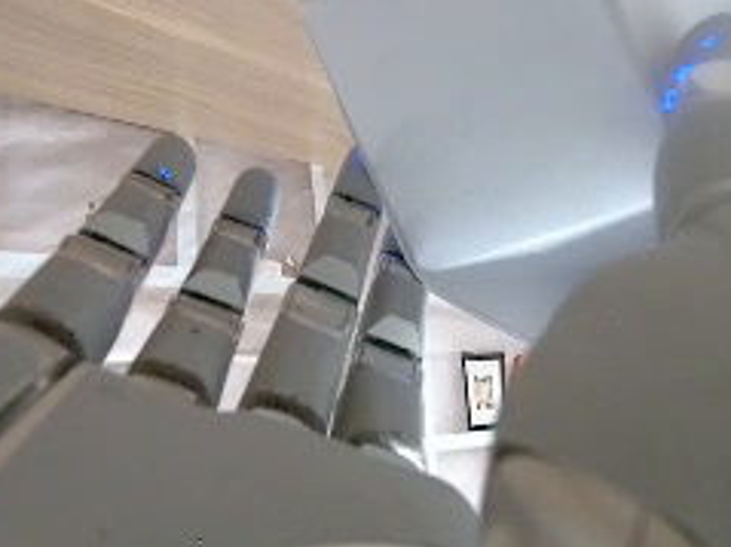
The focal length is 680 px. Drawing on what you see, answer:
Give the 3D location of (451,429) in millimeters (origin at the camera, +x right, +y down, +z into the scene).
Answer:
(104, 173, 836)

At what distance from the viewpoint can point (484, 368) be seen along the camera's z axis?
907 millimetres

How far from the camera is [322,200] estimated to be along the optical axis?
0.718m

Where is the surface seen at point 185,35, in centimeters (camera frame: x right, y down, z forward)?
(-11.2, -13.7, 41.9)

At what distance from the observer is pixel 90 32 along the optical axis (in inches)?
16.05

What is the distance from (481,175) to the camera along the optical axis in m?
0.137

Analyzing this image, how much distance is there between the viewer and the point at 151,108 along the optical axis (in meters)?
0.539

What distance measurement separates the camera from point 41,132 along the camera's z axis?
0.506 m

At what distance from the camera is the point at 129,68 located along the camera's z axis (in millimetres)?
463

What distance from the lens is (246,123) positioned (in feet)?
1.904

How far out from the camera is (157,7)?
0.387 m
